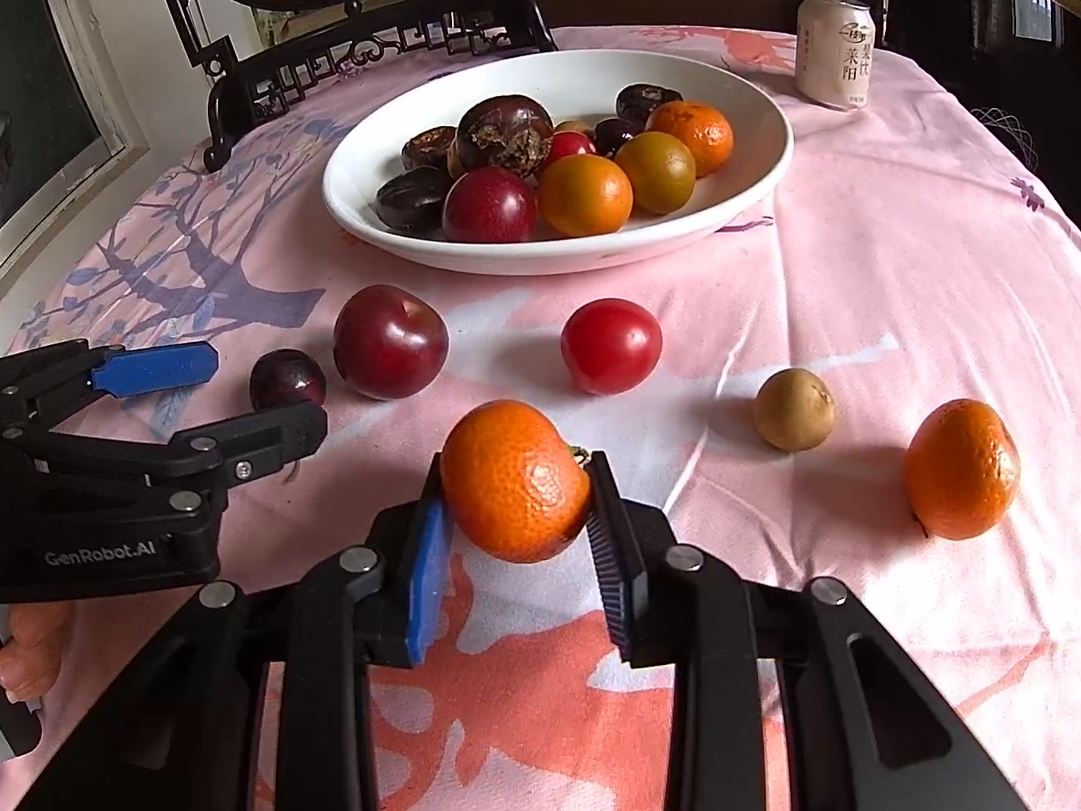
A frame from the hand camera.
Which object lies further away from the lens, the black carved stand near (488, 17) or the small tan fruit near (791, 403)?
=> the black carved stand
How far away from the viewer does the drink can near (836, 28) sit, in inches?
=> about 9.6 in
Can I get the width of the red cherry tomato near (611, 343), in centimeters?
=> about 3.2 cm
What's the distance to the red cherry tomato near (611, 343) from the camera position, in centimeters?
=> about 14.5 cm
